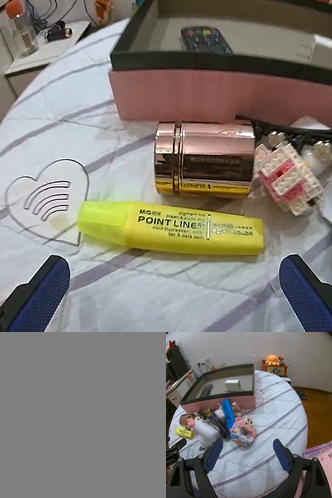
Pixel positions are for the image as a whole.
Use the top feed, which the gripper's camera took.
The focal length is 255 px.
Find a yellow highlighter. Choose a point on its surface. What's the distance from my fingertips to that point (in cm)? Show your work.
Where the fingertips would meet: at (171, 250), depth ≈ 13.1 cm
Yellow highlighter: at (174, 228), depth ≈ 13.0 cm
Forward = object depth - fingertip depth = 13.0 - 13.1 = -0.1 cm
Right of the fingertips ≈ 0.1 cm
Down from the fingertips ≈ -1.2 cm
Total distance = sqrt(forward^2 + right^2 + down^2) = sqrt((-0.1)^2 + 0.1^2 + (-1.2)^2) = 1.2 cm
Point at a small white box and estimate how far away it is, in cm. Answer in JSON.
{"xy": [329, 55], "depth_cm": 19.8}
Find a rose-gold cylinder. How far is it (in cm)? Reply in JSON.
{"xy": [203, 165], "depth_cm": 12.7}
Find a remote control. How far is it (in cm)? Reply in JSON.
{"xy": [205, 41], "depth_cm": 22.9}
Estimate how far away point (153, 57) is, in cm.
15.0
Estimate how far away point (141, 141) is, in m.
0.18
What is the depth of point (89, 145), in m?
0.18
